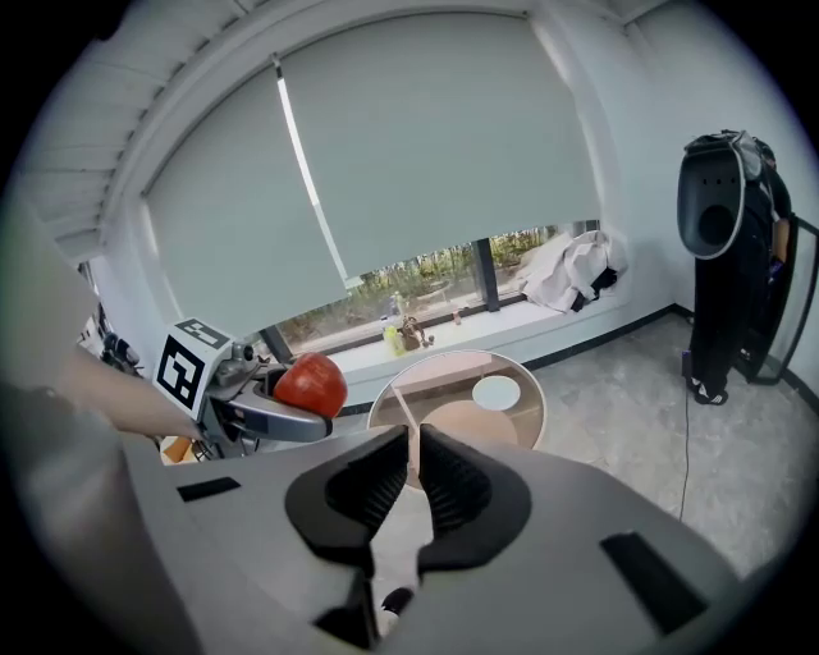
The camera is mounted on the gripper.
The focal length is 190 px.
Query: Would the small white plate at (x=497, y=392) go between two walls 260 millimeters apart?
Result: yes
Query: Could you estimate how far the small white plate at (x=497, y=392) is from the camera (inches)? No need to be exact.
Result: 25 inches
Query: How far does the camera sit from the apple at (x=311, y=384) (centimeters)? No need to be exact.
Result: 17 centimeters
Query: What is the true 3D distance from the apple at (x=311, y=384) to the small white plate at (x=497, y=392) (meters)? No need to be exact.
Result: 0.65 meters
